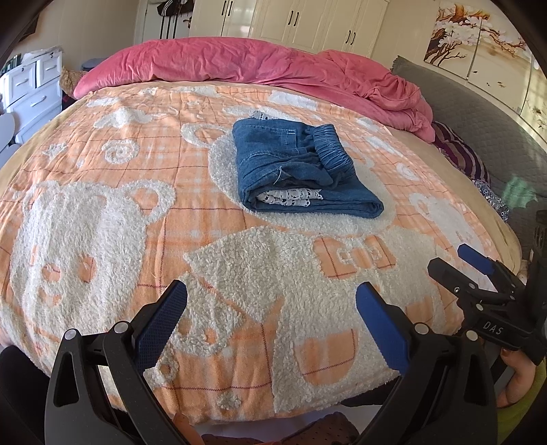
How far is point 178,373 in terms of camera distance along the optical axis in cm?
11.0

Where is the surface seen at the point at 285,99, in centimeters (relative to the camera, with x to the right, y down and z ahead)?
(4.2, -36.1, 52.7)

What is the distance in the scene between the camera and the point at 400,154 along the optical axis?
0.495 meters

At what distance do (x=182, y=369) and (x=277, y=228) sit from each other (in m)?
0.154

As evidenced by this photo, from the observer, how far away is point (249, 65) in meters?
0.636

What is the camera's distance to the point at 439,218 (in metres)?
0.307

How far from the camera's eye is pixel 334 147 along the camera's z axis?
230 mm

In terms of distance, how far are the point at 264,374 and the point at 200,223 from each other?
14.2cm

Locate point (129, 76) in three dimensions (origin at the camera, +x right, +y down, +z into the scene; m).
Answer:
(-0.531, -0.558, 0.500)

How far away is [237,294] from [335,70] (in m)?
0.975

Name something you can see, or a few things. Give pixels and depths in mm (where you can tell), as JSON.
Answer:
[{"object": "grey headboard", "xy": [479, 113]}, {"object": "pink duvet", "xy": [259, 65], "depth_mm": 646}]

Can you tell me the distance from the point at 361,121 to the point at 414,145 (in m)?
0.309

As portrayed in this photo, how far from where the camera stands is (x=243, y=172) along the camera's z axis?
0.206m

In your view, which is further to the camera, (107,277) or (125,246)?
(125,246)

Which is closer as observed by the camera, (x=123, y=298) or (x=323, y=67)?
(x=123, y=298)

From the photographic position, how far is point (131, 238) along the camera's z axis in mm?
160

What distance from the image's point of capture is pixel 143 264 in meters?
0.149
